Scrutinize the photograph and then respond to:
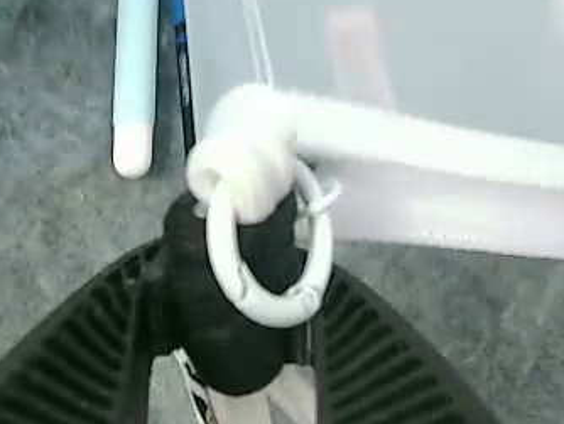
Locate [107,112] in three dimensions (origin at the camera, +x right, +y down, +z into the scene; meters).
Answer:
(-0.053, -0.030, 0.227)

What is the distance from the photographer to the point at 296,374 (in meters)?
0.126

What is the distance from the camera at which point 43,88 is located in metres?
0.225

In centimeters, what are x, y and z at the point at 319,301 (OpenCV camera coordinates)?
(0.6, 1.4, 11.8)

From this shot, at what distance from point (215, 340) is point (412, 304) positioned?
0.423 ft

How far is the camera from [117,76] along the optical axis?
0.220 m

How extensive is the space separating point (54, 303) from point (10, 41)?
79 millimetres

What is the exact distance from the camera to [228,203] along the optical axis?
0.113 meters

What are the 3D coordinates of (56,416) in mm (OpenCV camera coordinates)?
(-26, 24, 92)

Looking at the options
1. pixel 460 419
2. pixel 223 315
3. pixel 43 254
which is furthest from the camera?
pixel 43 254

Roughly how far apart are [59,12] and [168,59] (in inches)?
1.40

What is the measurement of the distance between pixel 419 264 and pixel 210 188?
13.2 cm

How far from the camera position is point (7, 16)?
0.741ft

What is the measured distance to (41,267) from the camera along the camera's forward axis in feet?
0.725

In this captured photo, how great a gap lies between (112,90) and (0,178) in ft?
0.134

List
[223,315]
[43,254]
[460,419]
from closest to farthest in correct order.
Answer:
[460,419]
[223,315]
[43,254]

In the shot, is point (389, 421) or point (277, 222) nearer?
point (389, 421)

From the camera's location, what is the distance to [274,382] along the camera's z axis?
0.125 m

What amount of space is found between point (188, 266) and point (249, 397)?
0.025m

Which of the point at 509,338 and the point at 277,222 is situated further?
the point at 509,338

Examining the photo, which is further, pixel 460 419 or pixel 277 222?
pixel 277 222

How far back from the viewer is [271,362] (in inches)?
4.70

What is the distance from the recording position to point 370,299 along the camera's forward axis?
11.6cm
